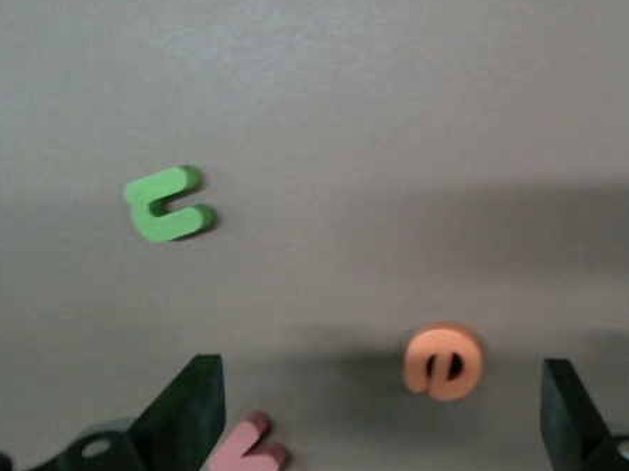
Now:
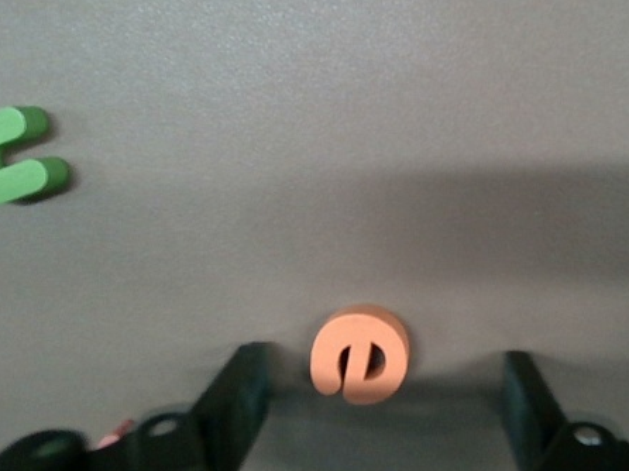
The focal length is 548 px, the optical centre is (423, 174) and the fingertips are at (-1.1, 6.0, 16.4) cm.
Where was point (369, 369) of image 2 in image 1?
[450, 372]
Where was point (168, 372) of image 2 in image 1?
[300, 375]
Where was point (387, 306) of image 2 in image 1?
[462, 321]
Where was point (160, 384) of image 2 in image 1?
[296, 384]
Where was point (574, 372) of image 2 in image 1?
[611, 369]
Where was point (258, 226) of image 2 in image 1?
[355, 248]
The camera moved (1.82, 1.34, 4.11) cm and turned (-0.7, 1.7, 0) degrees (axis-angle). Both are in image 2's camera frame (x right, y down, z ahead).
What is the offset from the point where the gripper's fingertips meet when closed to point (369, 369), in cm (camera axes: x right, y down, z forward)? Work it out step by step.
Match in image 1: (450, 372)
Lens distortion: small
With the camera's turn undone = (450, 372) rotated by (0.7, -1.7, 0) degrees = (434, 364)
Parallax in x = 434 - 369 = 65 px
Pixels from centre = 434 - 423 = 11 px
Depth = (focal length * move right - pixels from centre * move ahead) / parallax = (548 * 1.82 - 11 * 4.11) / 65 = (997.36 - 45.21) / 65 = 952.15 / 65 = 14.6 cm
Right of the camera = (x - centre x) * depth / focal length = (369 - 423) * 14.6 / 548 = -1.4 cm
Down from the camera = (y - centre y) * depth / focal length = (369 - 174) * 14.6 / 548 = 5.2 cm
Offset = (right, down, depth) - fingertips = (-1.4, 5.2, 14.6) - (-1.1, 6.0, 16.4) = (-0.3, -0.8, -1.8) cm
If I closed now, would that point be between the fingertips? yes
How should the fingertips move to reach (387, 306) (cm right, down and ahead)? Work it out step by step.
Match in image 1: (462, 321)
Lens distortion: small
With the camera's turn undone = (462, 321) rotated by (0.7, -1.7, 0) degrees = (446, 314)
Parallax in x = 446 - 387 = 59 px
Pixels from centre = 446 - 423 = 23 px
Depth = (focal length * move right - pixels from centre * move ahead) / parallax = (548 * 1.82 - 23 * 4.11) / 59 = (997.36 - 94.53) / 59 = 902.83 / 59 = 15.3 cm
Right of the camera = (x - centre x) * depth / focal length = (387 - 423) * 15.3 / 548 = -1.0 cm
Down from the camera = (y - centre y) * depth / focal length = (306 - 174) * 15.3 / 548 = 3.7 cm
Offset = (right, down, depth) - fingertips = (-1.0, 3.7, 15.3) - (-1.1, 6.0, 16.4) = (0.1, -2.3, -1.1) cm
If I closed now, would that point be between the fingertips? no
